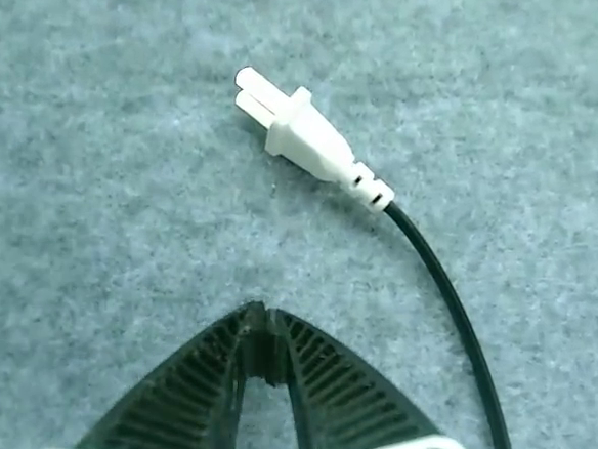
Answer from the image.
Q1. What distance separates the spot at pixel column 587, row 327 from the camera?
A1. It's roughly 5.4 in from the lens.

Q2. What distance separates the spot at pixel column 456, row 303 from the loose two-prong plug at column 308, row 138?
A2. ~2.5 in

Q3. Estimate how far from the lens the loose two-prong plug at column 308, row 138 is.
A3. Depth: 4.8 in.

